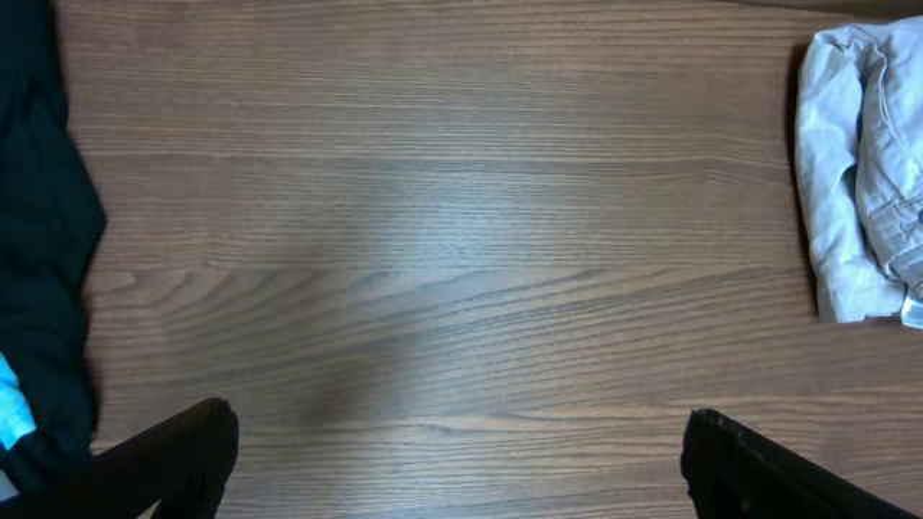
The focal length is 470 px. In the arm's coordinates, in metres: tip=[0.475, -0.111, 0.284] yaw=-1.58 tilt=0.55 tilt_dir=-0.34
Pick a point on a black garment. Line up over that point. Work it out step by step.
Black garment: pixel (52, 221)
Going straight down, the gripper lands at: (390, 324)
Error right in the image ≈ -0.237 m
Error up in the image ≈ 0.073 m
Image right, in the arm's axes = (cos(yaw), sin(yaw)) = (cos(-1.58), sin(-1.58)) = (-0.009, -1.000)
Image up, in the arm's axes = (-sin(yaw), cos(yaw)) = (1.000, -0.009)
Move = error right · image right + error up · image up = -0.237 · (-0.009, -1.000) + 0.073 · (1.000, -0.009) = (0.075, 0.236) m
Target = tip + move = (0.475, -0.111) + (0.075, 0.236) = (0.550, 0.125) m
Distance to move = √(0.075² + 0.236²) = 0.248 m
Lined up before the move (within 0.02 m)? 0.248 ≥ 0.02, so no
